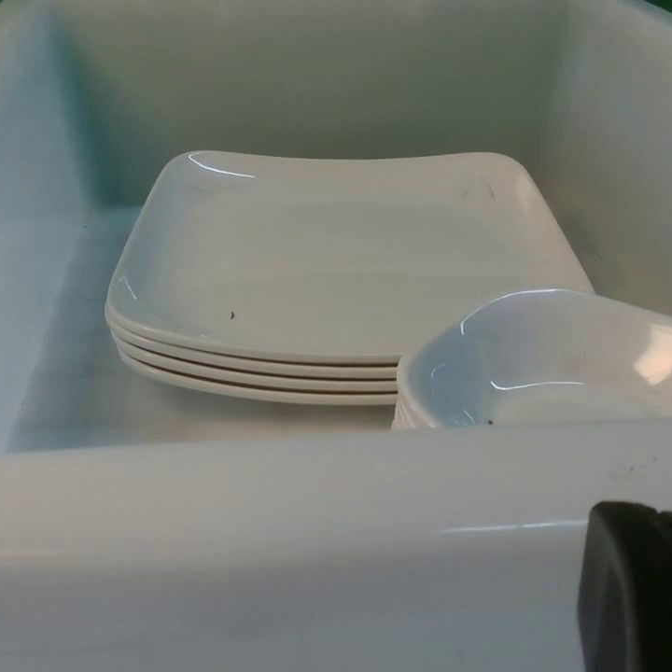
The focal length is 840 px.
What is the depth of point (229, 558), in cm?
13.2
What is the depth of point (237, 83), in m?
0.57
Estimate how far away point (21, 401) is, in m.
0.40
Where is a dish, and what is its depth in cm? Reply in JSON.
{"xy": [306, 259], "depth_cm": 47.0}
